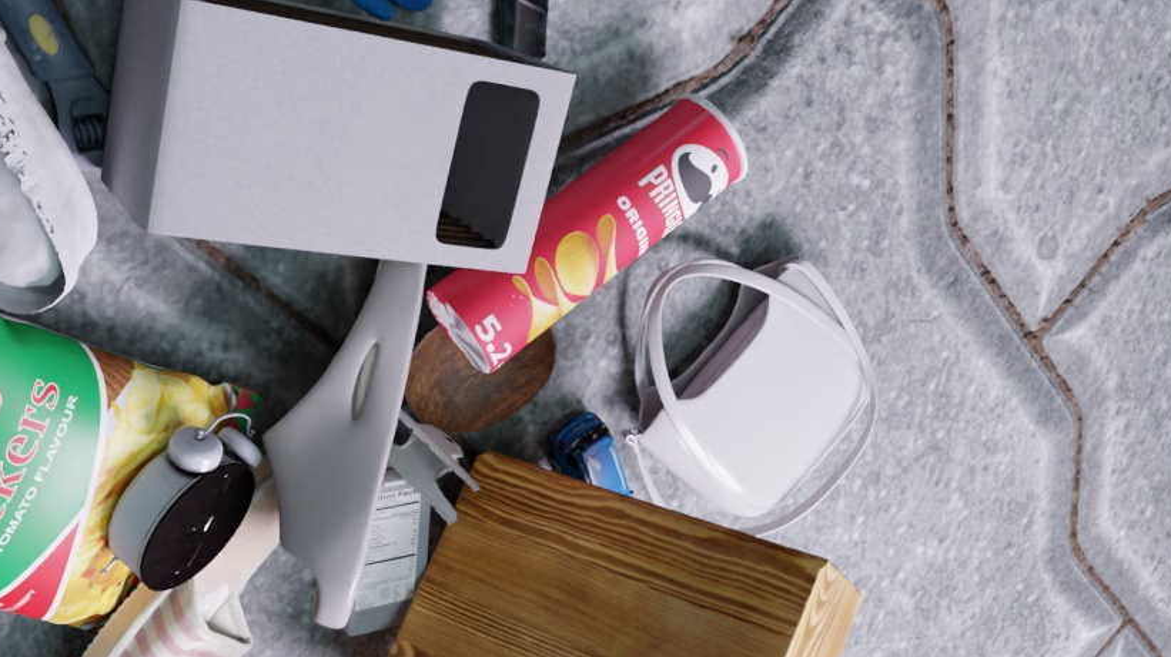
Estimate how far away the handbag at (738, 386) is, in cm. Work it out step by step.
Opposite edges: (761, 267), (761, 535)
True size parallel to the image plane ≈ 20.8 cm
Apparent size = 535 − 267 = 268 px
Focal length ≈ 1310 px
Distance from the camera = focal length × true size ÷ apparent size = 1310 × 20.8 ÷ 268 = 101.7 cm
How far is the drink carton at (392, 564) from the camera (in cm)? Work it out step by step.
Opposite edges: (394, 471), (356, 636)
True size parallel to the image plane ≈ 12.3 cm
Apparent size = √((394 − 356)² + (636 − 471)²) = 169 px
Distance from the camera = focal length × true size ÷ apparent size = 1310 × 12.3 ÷ 169 = 95.3 cm
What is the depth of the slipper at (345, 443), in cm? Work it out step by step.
Opposite edges: (408, 262), (319, 625)
True size parallel to the image plane ≈ 23.9 cm
Apparent size = √((408 − 319)² + (625 − 262)²) = 374 px
Distance from the camera = focal length × true size ÷ apparent size = 1310 × 23.9 ÷ 374 = 83.7 cm
